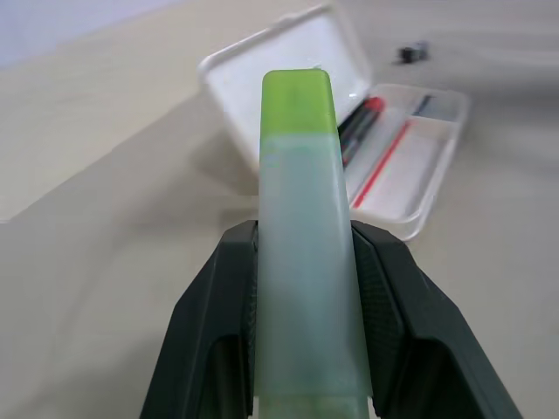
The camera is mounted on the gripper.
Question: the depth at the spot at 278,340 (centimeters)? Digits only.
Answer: 7.4

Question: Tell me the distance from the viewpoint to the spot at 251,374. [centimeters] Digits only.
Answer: 6.4

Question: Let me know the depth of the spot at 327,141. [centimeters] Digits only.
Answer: 10.4

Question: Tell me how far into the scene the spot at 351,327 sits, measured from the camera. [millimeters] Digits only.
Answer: 74

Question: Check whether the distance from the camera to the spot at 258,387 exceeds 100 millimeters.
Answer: No

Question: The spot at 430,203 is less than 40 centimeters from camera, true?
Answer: Yes

